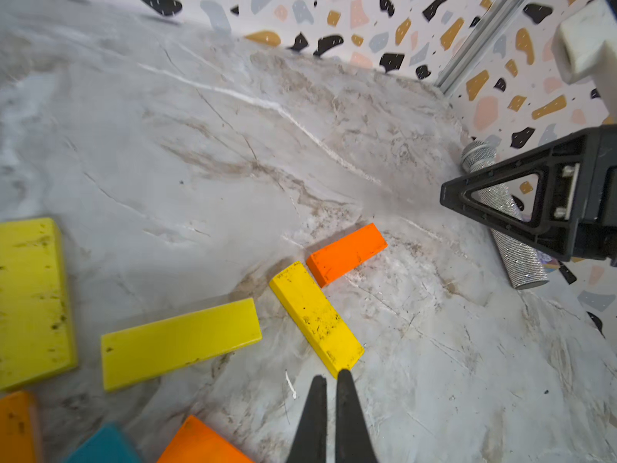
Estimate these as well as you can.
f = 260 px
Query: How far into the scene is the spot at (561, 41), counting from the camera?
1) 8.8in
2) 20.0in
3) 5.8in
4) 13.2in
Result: 3) 5.8in
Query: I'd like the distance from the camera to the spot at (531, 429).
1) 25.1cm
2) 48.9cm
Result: 1) 25.1cm
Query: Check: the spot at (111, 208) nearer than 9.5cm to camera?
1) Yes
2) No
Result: 2) No
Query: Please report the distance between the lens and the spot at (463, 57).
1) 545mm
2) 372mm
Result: 1) 545mm
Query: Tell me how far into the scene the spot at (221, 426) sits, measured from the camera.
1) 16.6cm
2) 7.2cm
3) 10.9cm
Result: 1) 16.6cm
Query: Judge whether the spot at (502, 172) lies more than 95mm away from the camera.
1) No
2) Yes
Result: 2) Yes
